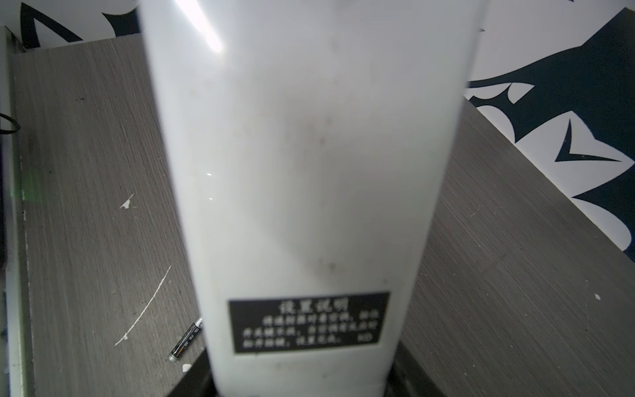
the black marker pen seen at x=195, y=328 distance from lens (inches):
9
